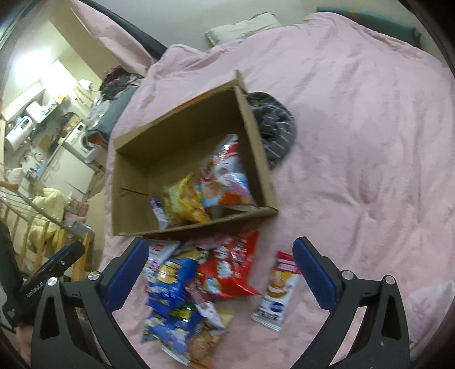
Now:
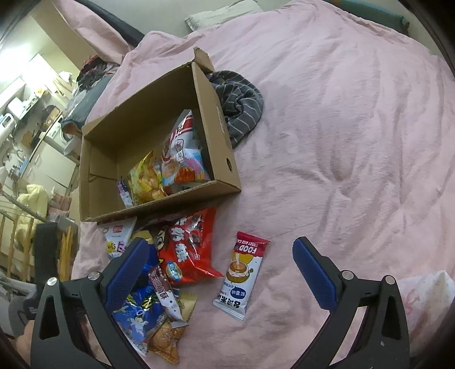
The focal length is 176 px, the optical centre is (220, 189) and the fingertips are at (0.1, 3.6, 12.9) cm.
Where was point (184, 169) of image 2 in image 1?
[229, 193]
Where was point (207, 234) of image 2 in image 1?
[249, 254]
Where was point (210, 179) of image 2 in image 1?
[257, 204]
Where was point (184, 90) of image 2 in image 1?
[223, 112]
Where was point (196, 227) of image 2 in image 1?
[240, 247]
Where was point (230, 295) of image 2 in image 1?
[270, 309]
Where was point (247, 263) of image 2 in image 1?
[286, 280]
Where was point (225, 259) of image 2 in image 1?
[263, 277]
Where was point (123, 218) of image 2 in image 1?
[166, 238]
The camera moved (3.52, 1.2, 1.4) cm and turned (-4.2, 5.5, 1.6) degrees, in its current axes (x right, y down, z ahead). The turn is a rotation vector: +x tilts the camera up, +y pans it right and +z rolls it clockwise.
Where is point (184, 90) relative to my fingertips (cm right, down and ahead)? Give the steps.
In image 1: (223, 112)
Lens distortion: too large to triangulate
Depth ≈ 24.9 cm
Right of the camera ≈ -5.9 cm
Down from the camera ≈ -16.0 cm
Offset = (right, down, depth) - fingertips = (-5.9, -16.0, 24.9) - (0.1, 3.6, 12.9) = (-6.0, -19.6, 12.0) cm
Between the fingers? no
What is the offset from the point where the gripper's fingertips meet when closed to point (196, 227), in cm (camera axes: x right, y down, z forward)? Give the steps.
In image 1: (240, 247)
Lens distortion: small
Corrected for the turn = (240, 247) rotated by (4.2, -5.5, -1.6) degrees = (224, 232)
Parallax in x = 224 - 196 = 28 px
Pixels from centre = 224 - 220 = 4 px
Depth = (focal length * move right - pixels from centre * move ahead) / parallax = (176 * 3.52 - 4 * 1.4) / 28 = (619.52 - 5.6) / 28 = 613.92 / 28 = 21.9 cm
Right of the camera ≈ -3.0 cm
Down from the camera ≈ 4.9 cm
Offset = (right, down, depth) - fingertips = (-3.0, 4.9, 21.9) - (0.1, 3.6, 12.9) = (-3.1, 1.3, 9.0) cm
Between the fingers? no
